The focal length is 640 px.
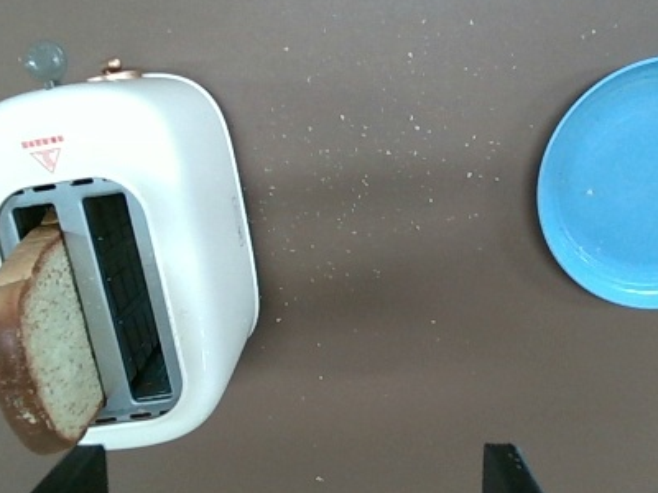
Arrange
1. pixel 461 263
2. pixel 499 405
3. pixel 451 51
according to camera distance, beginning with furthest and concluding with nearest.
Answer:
pixel 499 405, pixel 461 263, pixel 451 51

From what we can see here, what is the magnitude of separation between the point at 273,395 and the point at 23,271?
0.288 meters

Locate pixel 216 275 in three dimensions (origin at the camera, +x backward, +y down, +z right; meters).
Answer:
(-0.392, 0.017, -0.069)

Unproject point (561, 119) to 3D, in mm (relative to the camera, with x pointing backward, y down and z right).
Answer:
(-488, -99, 181)

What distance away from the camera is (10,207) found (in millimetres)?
357

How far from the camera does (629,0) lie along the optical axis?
46.3 cm

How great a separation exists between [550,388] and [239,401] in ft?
0.887

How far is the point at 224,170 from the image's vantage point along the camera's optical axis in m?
0.453

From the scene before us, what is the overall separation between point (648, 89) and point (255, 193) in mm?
313

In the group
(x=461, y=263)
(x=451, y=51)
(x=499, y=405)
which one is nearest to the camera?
(x=451, y=51)

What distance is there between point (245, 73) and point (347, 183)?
0.383ft

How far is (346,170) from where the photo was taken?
19.90 inches

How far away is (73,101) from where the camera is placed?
1.125 ft

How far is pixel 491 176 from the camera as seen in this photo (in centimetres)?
50.3

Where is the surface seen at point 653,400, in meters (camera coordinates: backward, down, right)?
(-0.553, 0.133, 0.282)

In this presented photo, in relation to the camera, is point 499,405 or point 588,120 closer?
point 588,120

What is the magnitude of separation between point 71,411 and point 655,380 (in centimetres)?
46.7

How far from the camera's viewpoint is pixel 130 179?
347 millimetres

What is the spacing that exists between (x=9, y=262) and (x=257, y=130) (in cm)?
22.5

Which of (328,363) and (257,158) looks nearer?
(257,158)

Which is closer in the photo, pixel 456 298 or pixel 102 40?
pixel 102 40

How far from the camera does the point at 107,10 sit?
1.565 ft

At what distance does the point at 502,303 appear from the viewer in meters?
0.533
